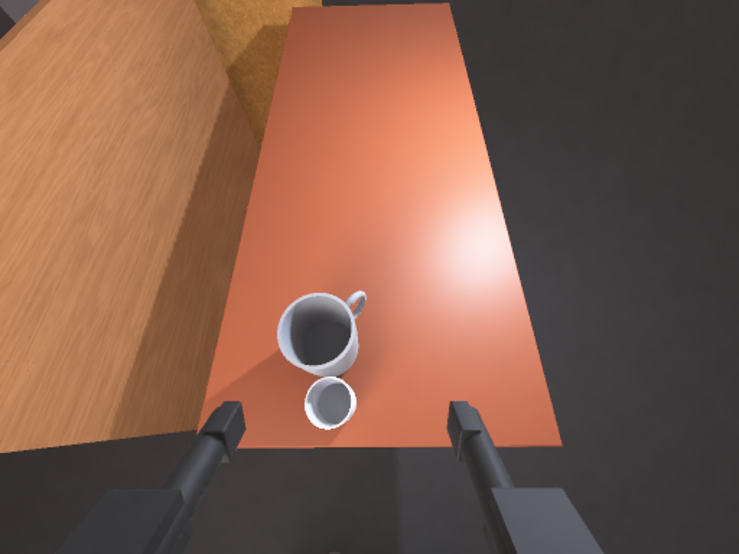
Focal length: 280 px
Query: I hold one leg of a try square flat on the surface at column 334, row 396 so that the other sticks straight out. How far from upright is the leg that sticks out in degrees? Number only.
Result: 0
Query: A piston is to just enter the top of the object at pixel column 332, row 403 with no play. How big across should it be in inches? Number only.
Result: 2.1
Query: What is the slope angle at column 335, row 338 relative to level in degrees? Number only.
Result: 0
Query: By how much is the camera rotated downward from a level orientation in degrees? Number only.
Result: 65
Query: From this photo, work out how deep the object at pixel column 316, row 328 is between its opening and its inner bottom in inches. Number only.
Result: 4.3
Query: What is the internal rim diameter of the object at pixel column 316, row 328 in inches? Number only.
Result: 3.4
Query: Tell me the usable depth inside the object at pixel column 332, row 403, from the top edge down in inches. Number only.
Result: 2.8
